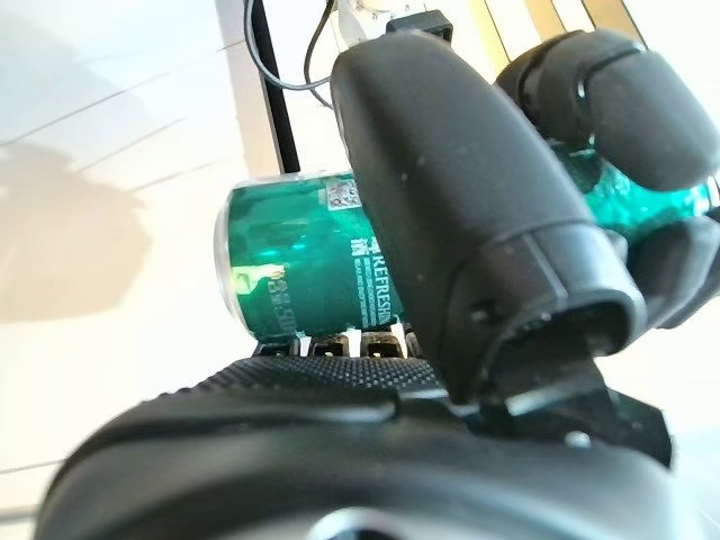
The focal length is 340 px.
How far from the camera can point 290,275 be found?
104 mm

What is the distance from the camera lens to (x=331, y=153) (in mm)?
352

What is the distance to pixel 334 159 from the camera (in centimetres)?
35.1

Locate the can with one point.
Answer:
[305,276]
